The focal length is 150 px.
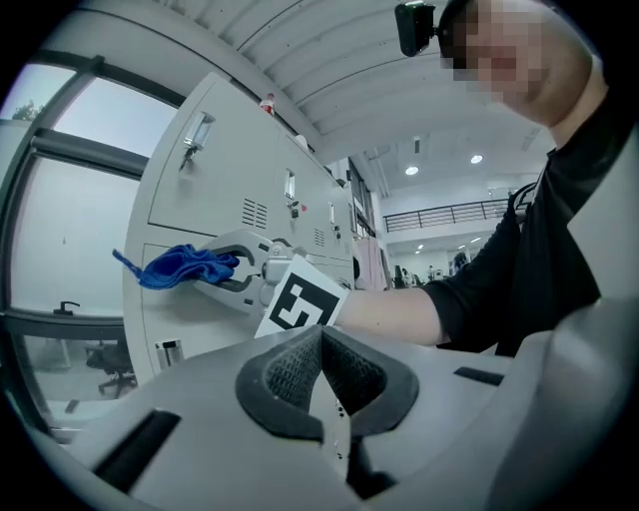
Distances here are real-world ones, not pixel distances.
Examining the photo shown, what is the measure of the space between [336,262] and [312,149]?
4.802 feet

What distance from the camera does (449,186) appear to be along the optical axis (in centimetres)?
392.0

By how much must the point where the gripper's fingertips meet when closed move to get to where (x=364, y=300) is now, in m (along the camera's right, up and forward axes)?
(0.061, -0.019, 0.113)

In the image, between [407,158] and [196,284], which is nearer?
[196,284]

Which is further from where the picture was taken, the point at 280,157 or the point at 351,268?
the point at 351,268

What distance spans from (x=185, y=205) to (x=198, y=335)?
22.4cm

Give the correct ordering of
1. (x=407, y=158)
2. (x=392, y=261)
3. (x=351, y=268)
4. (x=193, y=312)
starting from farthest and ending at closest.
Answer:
(x=392, y=261) > (x=407, y=158) > (x=351, y=268) > (x=193, y=312)

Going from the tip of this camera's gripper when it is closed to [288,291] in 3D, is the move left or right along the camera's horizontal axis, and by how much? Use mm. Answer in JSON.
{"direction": "left", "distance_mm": 37}

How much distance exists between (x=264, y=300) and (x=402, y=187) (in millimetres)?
5855

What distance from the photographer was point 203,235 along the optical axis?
0.228 metres

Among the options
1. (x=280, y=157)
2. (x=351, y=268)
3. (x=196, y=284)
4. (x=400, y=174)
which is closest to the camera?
(x=196, y=284)

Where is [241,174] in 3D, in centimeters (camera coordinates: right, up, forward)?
(-18.3, 18.6, 30.2)

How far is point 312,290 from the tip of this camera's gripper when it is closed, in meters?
0.032

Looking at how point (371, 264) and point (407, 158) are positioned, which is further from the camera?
point (407, 158)

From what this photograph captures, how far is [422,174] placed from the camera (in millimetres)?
4089

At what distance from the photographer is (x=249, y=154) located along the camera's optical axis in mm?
321

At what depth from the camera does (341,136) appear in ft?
4.552

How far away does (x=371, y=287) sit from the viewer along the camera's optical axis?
4.710ft

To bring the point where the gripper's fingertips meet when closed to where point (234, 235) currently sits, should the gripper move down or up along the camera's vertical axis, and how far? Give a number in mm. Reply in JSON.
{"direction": "up", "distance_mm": 77}

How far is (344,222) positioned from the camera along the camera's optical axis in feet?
2.757

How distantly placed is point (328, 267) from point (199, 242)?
0.471 m

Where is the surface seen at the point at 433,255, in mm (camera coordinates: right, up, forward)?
(3939, -26, 4512)

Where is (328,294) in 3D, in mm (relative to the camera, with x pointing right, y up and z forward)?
(8, -35, 126)

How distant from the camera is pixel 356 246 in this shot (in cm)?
149.3

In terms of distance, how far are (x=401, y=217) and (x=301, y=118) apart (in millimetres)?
4516

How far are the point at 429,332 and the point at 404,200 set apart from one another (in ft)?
18.104

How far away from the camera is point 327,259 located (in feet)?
2.026
